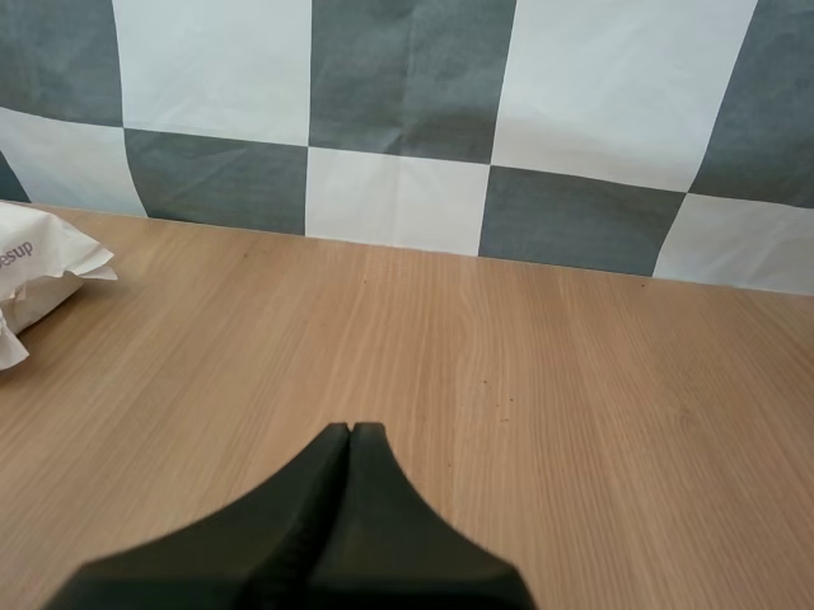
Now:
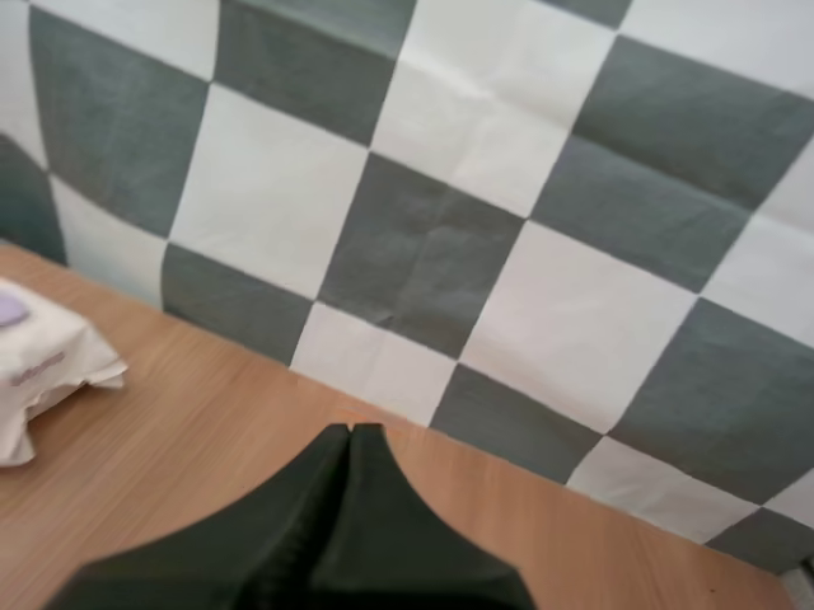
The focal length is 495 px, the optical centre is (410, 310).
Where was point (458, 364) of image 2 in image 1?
[491, 167]
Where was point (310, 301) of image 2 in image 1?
[305, 149]
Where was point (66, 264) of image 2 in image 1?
[29, 201]
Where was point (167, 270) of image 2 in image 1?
[134, 163]
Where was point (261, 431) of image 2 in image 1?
[290, 294]
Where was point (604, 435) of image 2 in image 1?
[687, 193]
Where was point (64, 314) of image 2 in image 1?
[19, 208]
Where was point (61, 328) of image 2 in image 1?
[18, 217]
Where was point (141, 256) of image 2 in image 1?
[103, 158]
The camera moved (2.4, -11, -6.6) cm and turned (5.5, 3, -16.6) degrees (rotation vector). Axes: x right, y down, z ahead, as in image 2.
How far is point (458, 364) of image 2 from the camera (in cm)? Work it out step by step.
Match in image 1: (491, 167)
Lens distortion: small
Without the rotation = (491, 167) rotated by (-5.5, -3, 16.6) degrees = (493, 242)
Parallax in y = 242 - 364 = -122 px
Pixels from centre = 242 - 310 = -68 px
Depth = (focal length · move down - pixels from centre · move ahead) / parallax = (495 · (-11) - (-68) · (-6.6)) / (-122) = (-5445 - 448.8) / (-122) = -5893.8 / (-122) = 48.3 cm
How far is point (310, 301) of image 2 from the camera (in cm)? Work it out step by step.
Match in image 1: (305, 149)
Lens distortion: small
Without the rotation = (305, 149) rotated by (-5.5, -3, 16.6) degrees = (324, 172)
Parallax in y = 172 - 301 = -129 px
Pixels from centre = 172 - 310 = -138 px
Depth = (focal length · move down - pixels from centre · move ahead) / parallax = (495 · (-11) - (-138) · (-6.6)) / (-129) = (-5445 - 910.8) / (-129) = -6355.8 / (-129) = 49.3 cm
